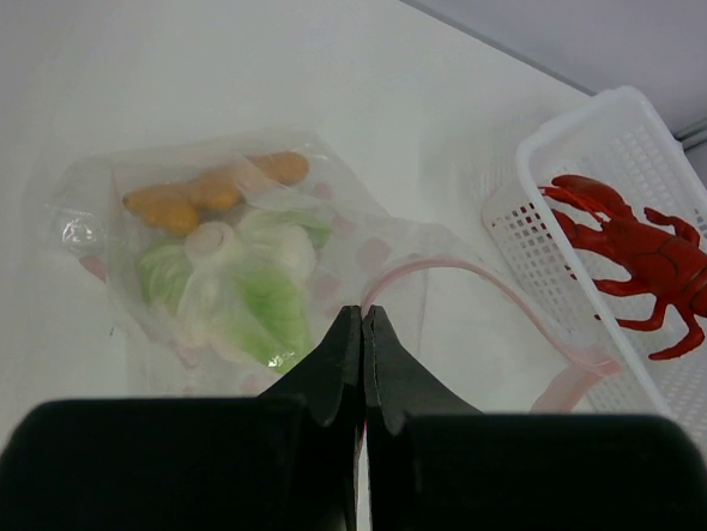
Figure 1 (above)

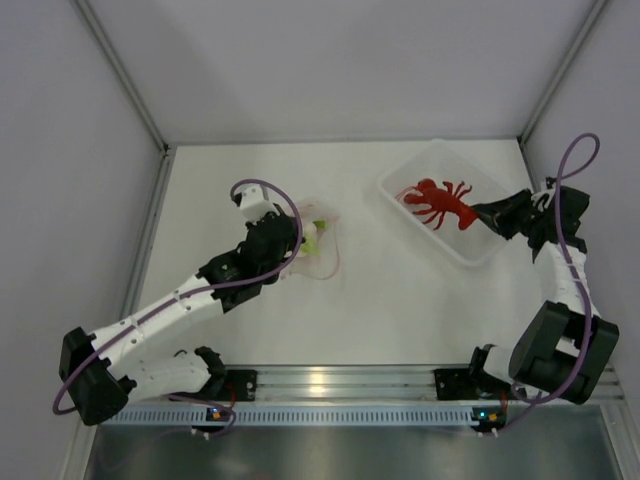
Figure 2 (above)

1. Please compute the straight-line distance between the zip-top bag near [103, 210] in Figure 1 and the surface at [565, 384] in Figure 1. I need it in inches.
17.7
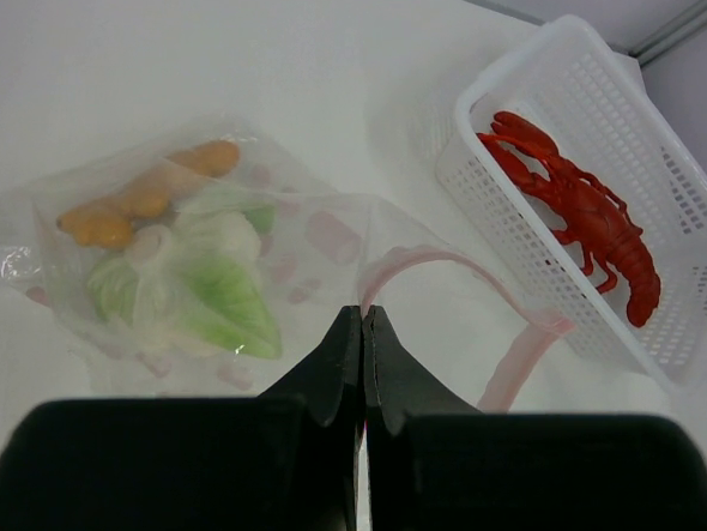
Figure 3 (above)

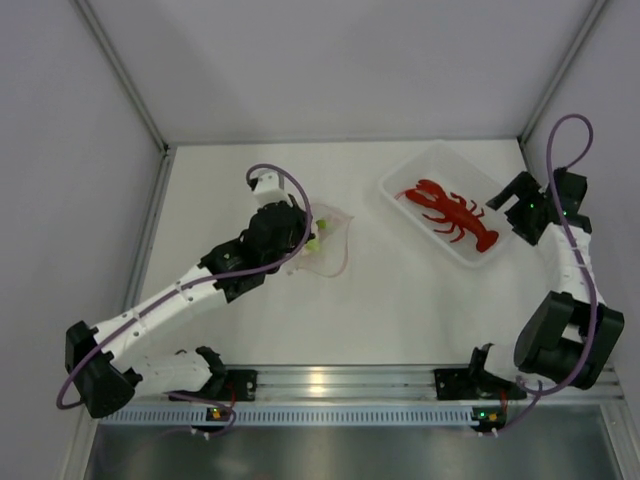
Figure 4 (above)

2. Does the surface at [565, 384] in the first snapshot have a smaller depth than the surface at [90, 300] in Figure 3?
No
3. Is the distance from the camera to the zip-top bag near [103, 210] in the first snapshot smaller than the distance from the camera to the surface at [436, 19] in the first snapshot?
Yes
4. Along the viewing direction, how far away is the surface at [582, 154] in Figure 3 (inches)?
22.7
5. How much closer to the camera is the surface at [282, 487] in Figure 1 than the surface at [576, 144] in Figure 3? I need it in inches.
21.3
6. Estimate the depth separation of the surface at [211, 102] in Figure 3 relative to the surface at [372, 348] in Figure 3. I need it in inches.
12.2
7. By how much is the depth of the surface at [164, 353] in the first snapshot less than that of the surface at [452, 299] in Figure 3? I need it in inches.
5.1
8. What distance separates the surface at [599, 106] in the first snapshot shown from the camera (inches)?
18.7
